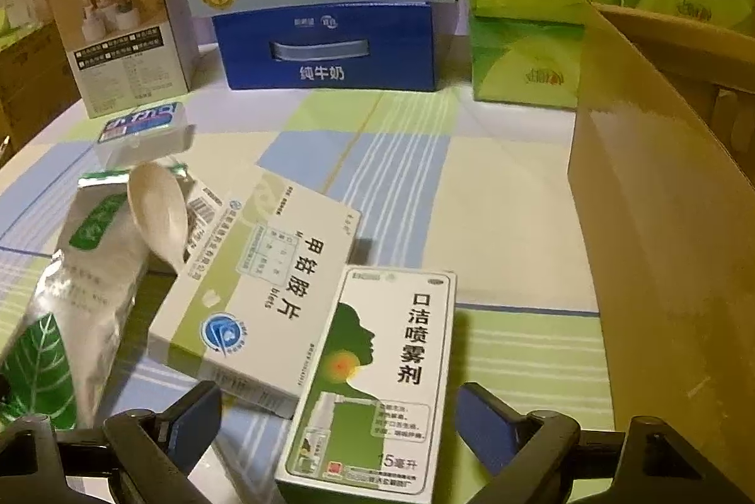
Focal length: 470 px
How far is the spray box at (377,382) from me, looking through this camera in millimeters? Number only. 182
How far is the cardboard box at (672,282) from me, looking through this camera in millimeters? Number only. 131
Jaw opening for the spray box at (377,382) in millimeters? Number only. 53
Next, the distance between the spray box at (377,382) and the cardboard box at (672,282). Measure in millimeters. Number only. 117
